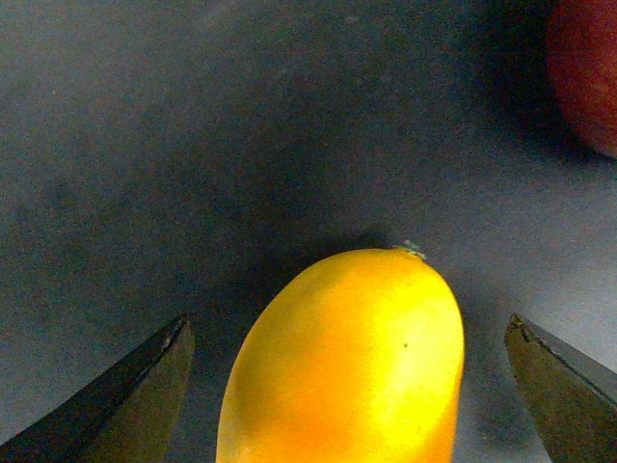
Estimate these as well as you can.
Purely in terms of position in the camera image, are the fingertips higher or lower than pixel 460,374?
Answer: higher
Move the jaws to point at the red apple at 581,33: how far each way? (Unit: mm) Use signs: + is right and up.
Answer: +54, +66
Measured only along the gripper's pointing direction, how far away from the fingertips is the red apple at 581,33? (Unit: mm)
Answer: 23
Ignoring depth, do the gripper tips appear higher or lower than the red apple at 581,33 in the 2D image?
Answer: lower
